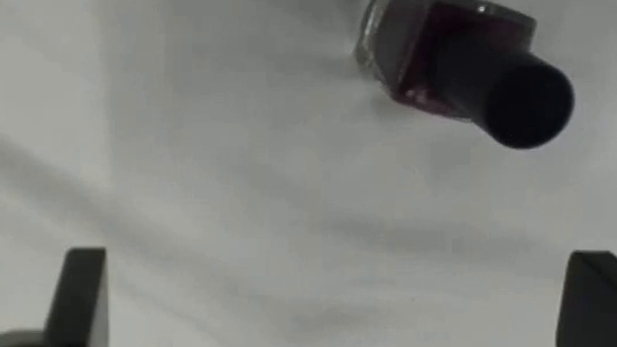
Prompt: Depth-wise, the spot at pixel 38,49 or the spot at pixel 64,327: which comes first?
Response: The spot at pixel 64,327.

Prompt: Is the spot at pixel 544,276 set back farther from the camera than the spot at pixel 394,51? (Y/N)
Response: Y.

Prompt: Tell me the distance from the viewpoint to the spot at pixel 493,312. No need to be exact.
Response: 28 centimeters.

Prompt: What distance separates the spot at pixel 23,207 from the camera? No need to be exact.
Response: 24 centimeters.

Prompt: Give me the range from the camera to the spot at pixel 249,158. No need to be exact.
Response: 25 centimeters.

